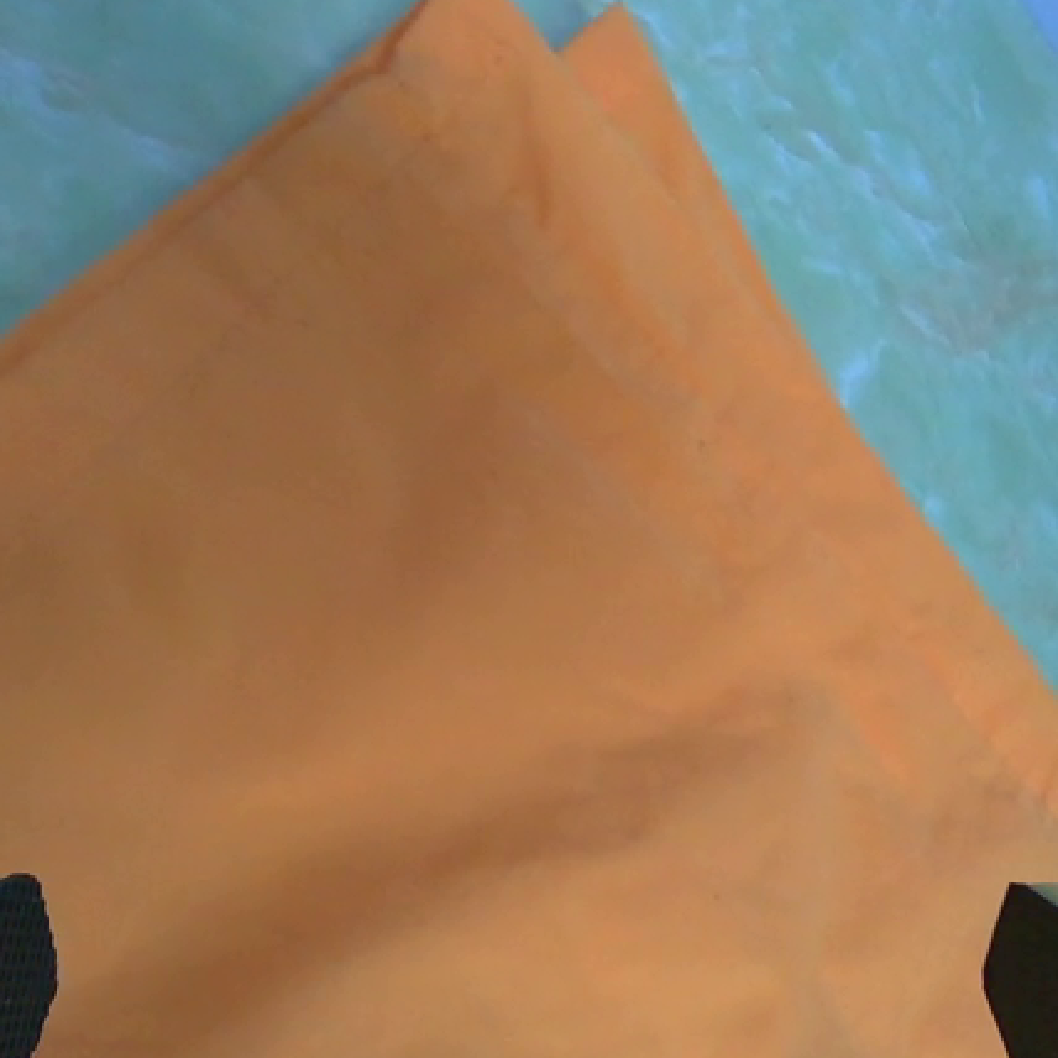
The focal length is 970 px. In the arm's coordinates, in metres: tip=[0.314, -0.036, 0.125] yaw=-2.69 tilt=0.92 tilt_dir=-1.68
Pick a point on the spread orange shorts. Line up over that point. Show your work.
Spread orange shorts: pixel (406, 666)
Going straight down, the gripper lands at: (185, 826)
Gap right in the image: about 0.044 m
Gap up in the image: about 0.034 m
Image right, in the arm's axes = (cos(yaw), sin(yaw)) = (cos(-2.69), sin(-2.69)) = (-0.900, -0.436)
Image up, in the arm's axes = (-sin(yaw), cos(yaw)) = (0.436, -0.900)
Move = gap right * image right + gap up * image up = 0.044 * (-0.900, -0.436) + 0.034 * (0.436, -0.900) = (-0.025, -0.050) m
New position = tip + move = (0.314, -0.036) + (-0.025, -0.050) = (0.289, -0.086) m
Length of the move = sqrt((-0.025)^2 + (-0.050)^2) = 0.056 m
Lined up before moving (within 0.02 m)? 0.056 >= 0.02, so no
